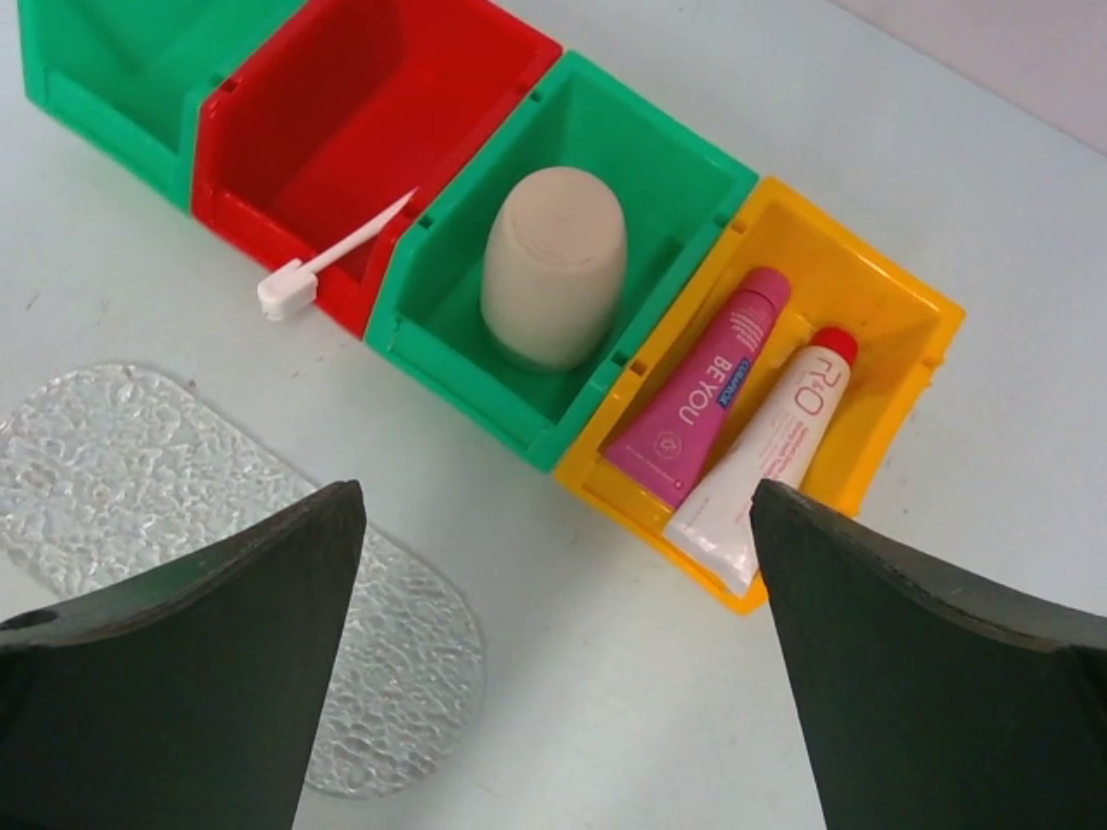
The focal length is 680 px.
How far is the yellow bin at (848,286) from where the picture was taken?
about 0.349m
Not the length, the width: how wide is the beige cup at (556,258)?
about 0.065m
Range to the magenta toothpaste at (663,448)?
about 0.331m
